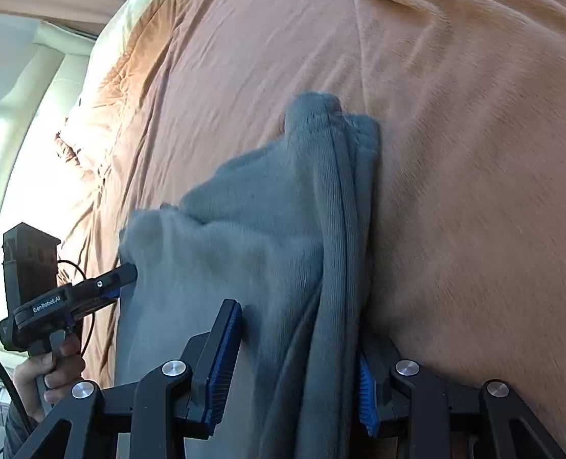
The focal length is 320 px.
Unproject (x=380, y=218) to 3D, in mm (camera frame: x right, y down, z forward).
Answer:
(34, -4, 111)

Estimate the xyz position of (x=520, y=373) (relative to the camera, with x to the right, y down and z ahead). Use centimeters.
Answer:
(6.3, 3.9, 6.5)

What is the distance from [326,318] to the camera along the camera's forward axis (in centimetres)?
9.9

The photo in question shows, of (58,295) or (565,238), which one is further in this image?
(58,295)

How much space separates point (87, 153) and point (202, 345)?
94.8 cm

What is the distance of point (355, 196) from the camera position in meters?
0.109

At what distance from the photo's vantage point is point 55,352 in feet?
0.622

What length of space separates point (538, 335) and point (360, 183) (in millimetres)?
75

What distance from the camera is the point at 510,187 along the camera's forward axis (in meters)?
0.078

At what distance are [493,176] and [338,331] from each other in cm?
6.7

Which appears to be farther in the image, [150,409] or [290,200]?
[290,200]

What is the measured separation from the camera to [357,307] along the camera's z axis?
10.1 cm

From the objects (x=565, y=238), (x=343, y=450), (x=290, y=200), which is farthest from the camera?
(x=290, y=200)

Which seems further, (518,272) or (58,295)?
(58,295)

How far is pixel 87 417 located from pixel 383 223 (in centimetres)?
10.7

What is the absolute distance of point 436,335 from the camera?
0.089 meters

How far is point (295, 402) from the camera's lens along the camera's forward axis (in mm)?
95

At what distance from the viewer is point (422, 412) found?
62mm

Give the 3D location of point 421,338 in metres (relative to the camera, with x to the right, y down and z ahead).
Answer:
(0.043, 0.034, 0.092)

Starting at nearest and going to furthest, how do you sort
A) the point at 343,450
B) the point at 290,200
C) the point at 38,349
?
1. the point at 343,450
2. the point at 290,200
3. the point at 38,349

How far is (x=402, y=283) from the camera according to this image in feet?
0.332

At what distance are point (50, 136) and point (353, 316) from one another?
1.439 meters
